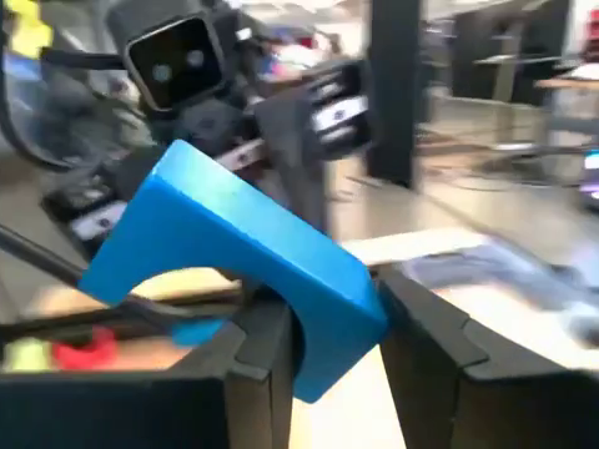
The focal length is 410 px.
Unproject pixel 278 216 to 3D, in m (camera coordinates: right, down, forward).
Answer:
(-0.005, -0.002, 0.099)

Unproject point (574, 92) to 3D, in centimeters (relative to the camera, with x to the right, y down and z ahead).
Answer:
(216.0, -103.4, 319.2)

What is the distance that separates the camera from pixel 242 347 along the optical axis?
64mm

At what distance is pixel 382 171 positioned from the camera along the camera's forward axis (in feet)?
11.753

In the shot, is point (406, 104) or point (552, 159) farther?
point (552, 159)

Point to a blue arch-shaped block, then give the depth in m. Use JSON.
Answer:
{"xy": [220, 245], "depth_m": 0.083}

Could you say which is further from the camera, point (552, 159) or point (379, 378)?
point (552, 159)

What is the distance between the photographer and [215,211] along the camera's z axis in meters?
0.081

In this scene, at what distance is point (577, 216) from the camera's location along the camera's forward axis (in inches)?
114.48

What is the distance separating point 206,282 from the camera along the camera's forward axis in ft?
2.116

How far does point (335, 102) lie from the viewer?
221mm

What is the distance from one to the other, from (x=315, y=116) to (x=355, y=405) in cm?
31.3

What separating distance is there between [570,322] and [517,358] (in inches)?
20.17

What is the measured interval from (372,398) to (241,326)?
393 mm

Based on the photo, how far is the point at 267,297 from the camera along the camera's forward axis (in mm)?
85

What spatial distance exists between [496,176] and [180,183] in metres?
4.066

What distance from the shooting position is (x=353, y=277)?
0.321 ft

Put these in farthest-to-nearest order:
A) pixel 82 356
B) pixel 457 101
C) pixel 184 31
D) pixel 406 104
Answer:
pixel 457 101, pixel 406 104, pixel 82 356, pixel 184 31
